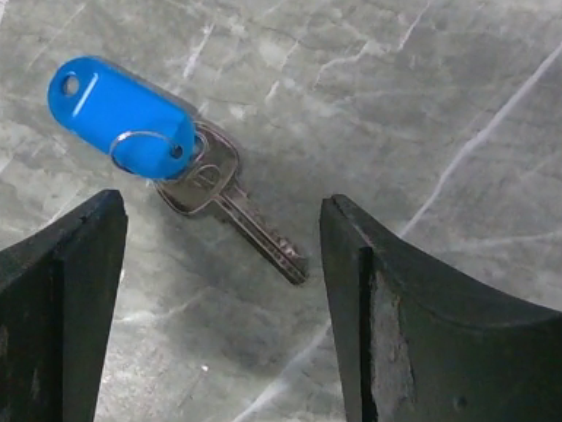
Input: If a sideways scanning beam hits the blue-tagged key @ (124,119) after the shiny metal key @ (209,181), is it travelling toward the right or left?
(1) right
(2) left
Output: (2) left
Input: Copying the photo's arrangement of the blue-tagged key @ (124,119) and the shiny metal key @ (209,181) onto a shelf, which side would the blue-tagged key @ (124,119) occupy, left or right?
(1) left
(2) right
Output: (1) left
